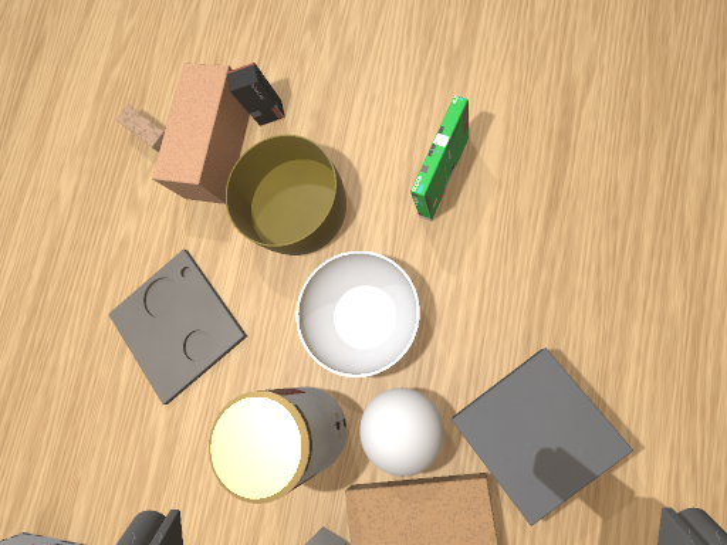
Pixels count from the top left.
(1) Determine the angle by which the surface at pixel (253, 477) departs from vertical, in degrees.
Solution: 90
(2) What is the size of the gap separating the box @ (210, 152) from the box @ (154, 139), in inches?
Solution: 1.0
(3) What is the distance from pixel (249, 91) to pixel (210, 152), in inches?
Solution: 2.6
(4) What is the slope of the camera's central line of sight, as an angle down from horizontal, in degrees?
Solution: 73
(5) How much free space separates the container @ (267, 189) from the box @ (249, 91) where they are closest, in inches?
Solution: 1.9
